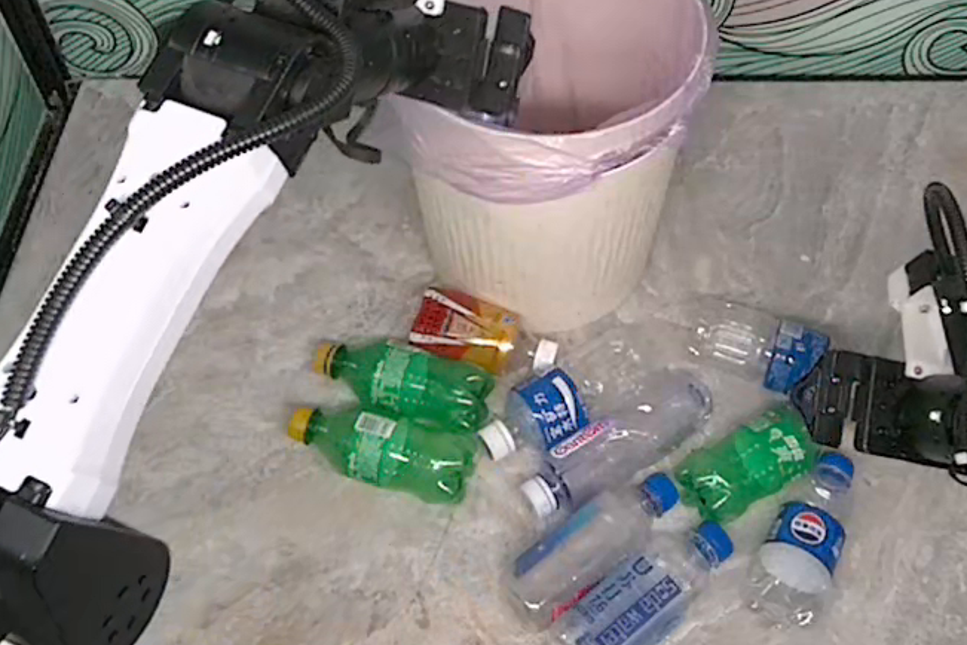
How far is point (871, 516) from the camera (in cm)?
91.0
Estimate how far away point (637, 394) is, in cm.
94.0
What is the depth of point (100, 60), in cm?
125.5
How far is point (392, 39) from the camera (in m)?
0.610
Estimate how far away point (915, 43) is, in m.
1.252
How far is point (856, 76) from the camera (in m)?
1.260
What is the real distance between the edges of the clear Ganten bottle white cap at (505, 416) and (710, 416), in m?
0.179
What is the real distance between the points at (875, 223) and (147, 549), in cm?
82.3
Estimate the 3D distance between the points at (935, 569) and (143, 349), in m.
0.693
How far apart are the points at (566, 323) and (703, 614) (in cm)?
27.4
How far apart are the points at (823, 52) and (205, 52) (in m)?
0.896
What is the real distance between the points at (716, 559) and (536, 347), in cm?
23.6
